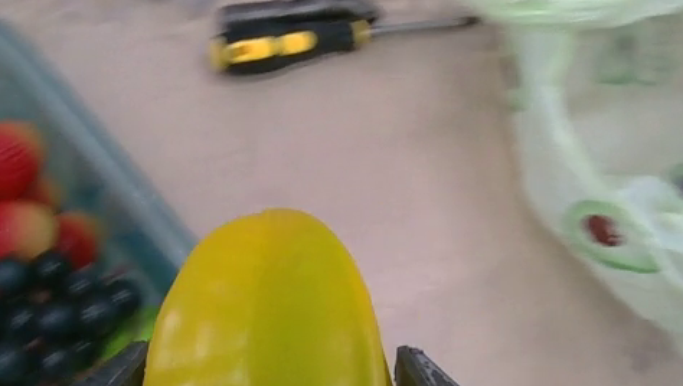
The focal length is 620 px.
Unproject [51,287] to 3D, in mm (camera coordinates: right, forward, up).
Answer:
(-131, 270, -42)

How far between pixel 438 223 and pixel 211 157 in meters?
0.152

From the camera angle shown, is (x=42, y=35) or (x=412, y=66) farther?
(x=412, y=66)

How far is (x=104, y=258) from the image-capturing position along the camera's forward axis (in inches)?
12.88

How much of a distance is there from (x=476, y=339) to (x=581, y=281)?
8.9 centimetres

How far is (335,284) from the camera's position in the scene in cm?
12.7

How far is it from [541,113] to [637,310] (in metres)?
0.125

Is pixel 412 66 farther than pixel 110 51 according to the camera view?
Yes

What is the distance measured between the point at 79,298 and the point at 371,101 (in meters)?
0.238

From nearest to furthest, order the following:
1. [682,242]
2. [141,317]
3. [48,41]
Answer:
[141,317] → [682,242] → [48,41]

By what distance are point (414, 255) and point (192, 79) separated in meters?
0.181

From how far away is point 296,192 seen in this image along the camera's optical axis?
0.391 m

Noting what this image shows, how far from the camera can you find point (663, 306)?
0.337 metres

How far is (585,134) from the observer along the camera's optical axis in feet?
1.487

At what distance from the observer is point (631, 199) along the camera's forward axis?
36.6 cm

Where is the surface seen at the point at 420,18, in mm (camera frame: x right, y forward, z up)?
(55, 462, 124)

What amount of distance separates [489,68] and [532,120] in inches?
3.81

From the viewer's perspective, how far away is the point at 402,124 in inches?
16.82

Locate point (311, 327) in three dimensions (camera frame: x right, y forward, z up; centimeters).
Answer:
(-0.6, 11.5, -2.6)

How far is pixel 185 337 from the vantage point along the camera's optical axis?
112 millimetres

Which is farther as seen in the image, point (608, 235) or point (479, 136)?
point (479, 136)

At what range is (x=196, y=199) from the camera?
37.4 centimetres

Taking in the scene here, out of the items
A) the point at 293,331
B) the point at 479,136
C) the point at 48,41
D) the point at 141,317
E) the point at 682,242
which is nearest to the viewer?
the point at 293,331
